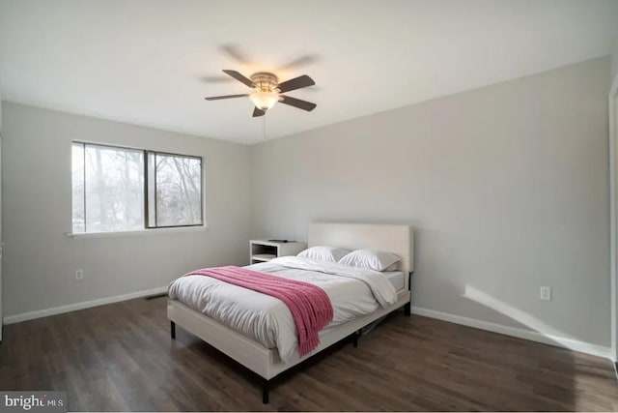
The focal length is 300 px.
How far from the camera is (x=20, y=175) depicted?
11.0 ft

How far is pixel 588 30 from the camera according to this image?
6.91 feet

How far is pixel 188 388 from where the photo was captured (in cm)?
208

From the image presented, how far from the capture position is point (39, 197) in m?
3.46

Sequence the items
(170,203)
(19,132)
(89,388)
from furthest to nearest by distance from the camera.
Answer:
(170,203), (19,132), (89,388)

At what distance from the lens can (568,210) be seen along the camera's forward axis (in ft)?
8.57

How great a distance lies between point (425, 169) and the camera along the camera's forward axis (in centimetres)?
345

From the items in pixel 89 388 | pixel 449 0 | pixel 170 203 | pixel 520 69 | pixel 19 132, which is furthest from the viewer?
pixel 170 203

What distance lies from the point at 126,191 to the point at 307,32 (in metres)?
3.52

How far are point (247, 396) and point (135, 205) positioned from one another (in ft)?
11.1

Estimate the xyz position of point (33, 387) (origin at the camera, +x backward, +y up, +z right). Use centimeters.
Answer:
(-210, -128, -195)

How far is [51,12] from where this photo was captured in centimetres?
185

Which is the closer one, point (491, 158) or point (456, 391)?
point (456, 391)

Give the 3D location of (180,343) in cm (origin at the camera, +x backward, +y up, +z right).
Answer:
(-277, -128, -121)

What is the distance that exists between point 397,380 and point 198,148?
4.31 meters

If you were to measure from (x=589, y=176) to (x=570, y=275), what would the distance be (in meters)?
0.87

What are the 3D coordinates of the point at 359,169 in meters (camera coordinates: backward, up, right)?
(-4.04, 0.50, 0.69)

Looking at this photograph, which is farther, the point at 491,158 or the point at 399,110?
the point at 399,110

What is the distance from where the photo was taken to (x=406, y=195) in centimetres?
360

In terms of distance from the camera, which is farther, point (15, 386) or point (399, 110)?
point (399, 110)

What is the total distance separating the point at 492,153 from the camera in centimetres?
299

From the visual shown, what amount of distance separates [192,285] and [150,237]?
2.10m

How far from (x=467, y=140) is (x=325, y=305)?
229cm
